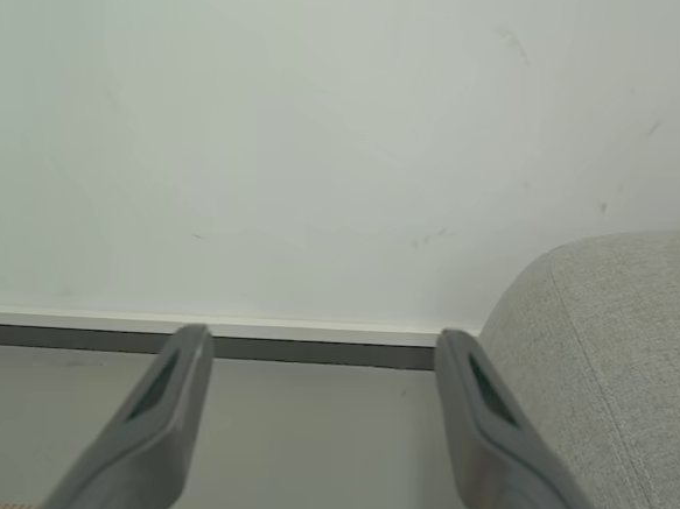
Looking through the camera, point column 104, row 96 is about 64.5 centimeters away.
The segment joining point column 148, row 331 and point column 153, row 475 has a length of 75.9 centimeters.
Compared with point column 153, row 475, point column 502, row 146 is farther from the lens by 55.8 centimeters.
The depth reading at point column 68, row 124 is 66.5 centimeters.
